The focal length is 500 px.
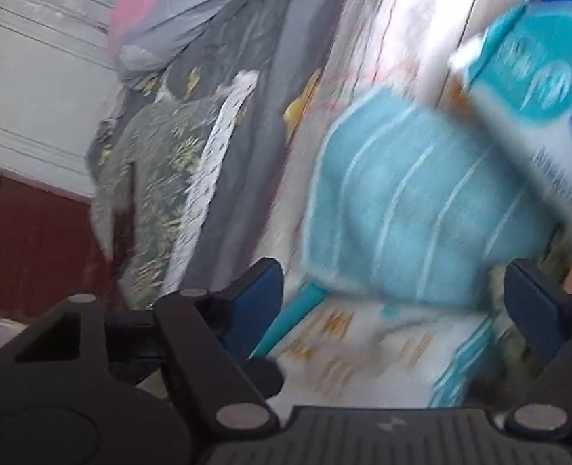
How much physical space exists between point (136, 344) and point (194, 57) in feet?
2.917

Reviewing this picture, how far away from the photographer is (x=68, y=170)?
2.527 m

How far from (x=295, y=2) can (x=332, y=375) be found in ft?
1.231

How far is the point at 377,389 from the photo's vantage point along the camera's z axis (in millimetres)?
218

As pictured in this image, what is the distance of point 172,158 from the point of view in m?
0.585

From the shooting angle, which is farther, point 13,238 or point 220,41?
point 13,238

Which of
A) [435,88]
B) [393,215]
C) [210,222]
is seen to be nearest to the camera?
[393,215]

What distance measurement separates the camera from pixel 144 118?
0.809m

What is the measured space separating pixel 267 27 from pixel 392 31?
0.301 m

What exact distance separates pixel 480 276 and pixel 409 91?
5.19 inches

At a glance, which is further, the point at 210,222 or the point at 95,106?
the point at 95,106

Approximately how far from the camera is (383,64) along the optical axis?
310 mm

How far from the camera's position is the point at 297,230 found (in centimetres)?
34.5

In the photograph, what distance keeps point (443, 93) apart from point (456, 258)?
0.432 ft

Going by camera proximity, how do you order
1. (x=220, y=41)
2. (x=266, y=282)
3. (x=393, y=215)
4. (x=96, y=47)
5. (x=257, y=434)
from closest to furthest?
(x=257, y=434)
(x=266, y=282)
(x=393, y=215)
(x=220, y=41)
(x=96, y=47)

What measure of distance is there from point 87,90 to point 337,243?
8.222 ft

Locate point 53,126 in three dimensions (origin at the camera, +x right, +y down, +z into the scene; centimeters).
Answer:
(-124.2, -49.4, 242.6)

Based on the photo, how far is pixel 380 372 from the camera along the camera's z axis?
0.738ft

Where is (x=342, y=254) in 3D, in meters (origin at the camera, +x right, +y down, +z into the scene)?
(0.033, 0.013, 0.297)

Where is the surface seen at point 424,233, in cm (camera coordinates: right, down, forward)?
(7.4, 0.1, 26.5)

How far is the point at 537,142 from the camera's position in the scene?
20.5cm

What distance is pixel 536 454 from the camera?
5.1cm
